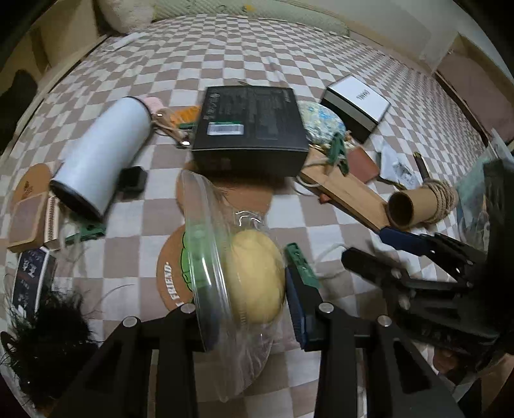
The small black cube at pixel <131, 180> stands 1 inch high.
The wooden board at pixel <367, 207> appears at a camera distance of 8 inches.
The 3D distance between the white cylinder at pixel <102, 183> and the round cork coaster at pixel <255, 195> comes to 6 inches.
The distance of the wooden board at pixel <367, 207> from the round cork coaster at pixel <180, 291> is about 8 inches.
